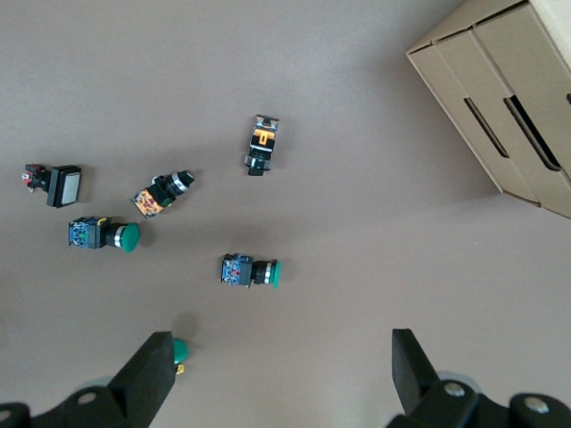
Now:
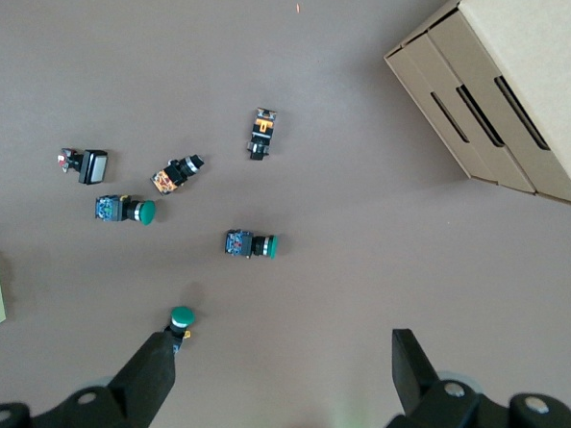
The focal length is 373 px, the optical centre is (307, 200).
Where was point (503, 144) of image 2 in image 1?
[559, 168]
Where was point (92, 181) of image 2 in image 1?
[63, 203]
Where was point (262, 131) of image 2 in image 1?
[262, 143]
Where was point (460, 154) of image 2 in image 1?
[494, 168]
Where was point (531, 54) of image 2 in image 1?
out of view
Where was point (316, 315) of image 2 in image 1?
[325, 346]
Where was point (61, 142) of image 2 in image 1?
[25, 157]
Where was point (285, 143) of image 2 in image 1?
[288, 155]
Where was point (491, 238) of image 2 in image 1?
[523, 258]
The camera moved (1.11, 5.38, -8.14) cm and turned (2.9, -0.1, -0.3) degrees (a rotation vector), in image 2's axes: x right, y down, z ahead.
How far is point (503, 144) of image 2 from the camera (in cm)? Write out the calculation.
In image 1: (559, 168)
Lens distortion: small
With the camera's turn undone = (559, 168) rotated by (-2.9, 0.1, 0.3) degrees = (559, 188)
Parallax in x = 559 − 503 = 56 px
Pixels from centre = 559 − 307 = 252 px
Depth = (focal length × move right − pixels from centre × move ahead) ÷ parallax = (373 × 1.11 − 252 × (-8.14)) ÷ 56 = (414.03 − (-2051.28)) ÷ 56 = 2465.31 ÷ 56 = 44.0 cm
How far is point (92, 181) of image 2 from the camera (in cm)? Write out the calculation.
In image 1: (63, 203)
Lens distortion: small
With the camera's turn undone = (63, 203) rotated by (-2.9, 0.1, 0.3) degrees = (63, 221)
Parallax in y = 221 − 181 = 40 px
Pixels from centre = 221 − 200 = 21 px
Depth = (focal length × move down − pixels from centre × move ahead) ÷ parallax = (373 × 5.38 − 21 × (-8.14)) ÷ 40 = (2006.74 − (-170.94)) ÷ 40 = 2177.68 ÷ 40 = 54.4 cm
